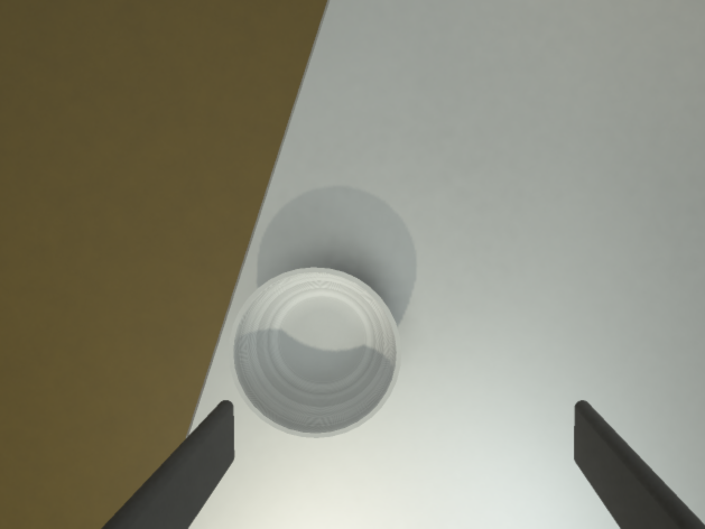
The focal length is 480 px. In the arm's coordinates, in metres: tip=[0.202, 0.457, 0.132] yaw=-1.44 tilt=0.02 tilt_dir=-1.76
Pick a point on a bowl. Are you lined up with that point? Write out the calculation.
Bowl: pixel (315, 352)
Spot straight below the gripper: (398, 281)
Offset right in the image ~ -0.056 m
Offset up in the image ~ -0.046 m
Image right, in the arm's axes = (cos(yaw), sin(yaw)) = (cos(-1.44), sin(-1.44)) = (0.130, -0.991)
Image up, in the arm's axes = (-sin(yaw), cos(yaw)) = (0.991, 0.130)
Move = offset right * image right + offset up * image up = -0.056 * (0.130, -0.991) + (-0.046) * (0.991, 0.130) = (-0.053, 0.050) m
Goal = tip + move = (0.202, 0.457) + (-0.053, 0.050) = (0.149, 0.507) m
Distance to move = sqrt((-0.053)**2 + 0.050**2) = 0.073 m
Lined up (within 0.02 m)? 0.073 >= 0.02, so no
